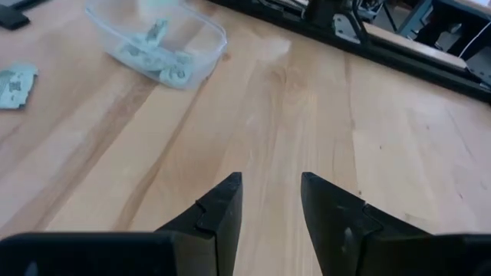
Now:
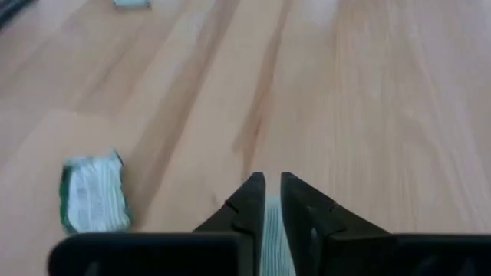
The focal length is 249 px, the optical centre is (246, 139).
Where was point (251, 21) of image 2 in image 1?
[134, 145]
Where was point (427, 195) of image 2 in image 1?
out of view
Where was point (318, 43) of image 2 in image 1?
[196, 182]
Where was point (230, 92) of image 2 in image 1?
hidden
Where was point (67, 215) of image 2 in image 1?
out of view
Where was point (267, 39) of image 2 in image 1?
[143, 172]
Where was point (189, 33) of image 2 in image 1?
[57, 154]
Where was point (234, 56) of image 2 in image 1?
[96, 193]
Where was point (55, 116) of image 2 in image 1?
out of view
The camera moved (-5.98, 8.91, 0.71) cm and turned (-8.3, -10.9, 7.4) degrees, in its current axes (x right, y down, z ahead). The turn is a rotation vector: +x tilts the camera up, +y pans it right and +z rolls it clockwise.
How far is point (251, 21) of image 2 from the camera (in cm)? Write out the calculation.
Same point in image 1: (134, 145)
Lens distortion: small
Without the rotation = (134, 145) rotated by (8.3, 10.9, -7.4) degrees = (186, 120)
Parallax in y = 120 − 21 = 99 px
Pixels from centre = 120 − 139 = -19 px
Depth = (focal length × move down − pixels from centre × move ahead) ÷ parallax = (249 × 8.91 − (-19) × 0.71) ÷ 99 = (2218.59 − (-13.49)) ÷ 99 = 2232.08 ÷ 99 = 22.5 cm
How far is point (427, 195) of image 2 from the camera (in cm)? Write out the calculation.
Same point in image 1: out of view, so can't triangulate
Depth ≈ 14.0 cm
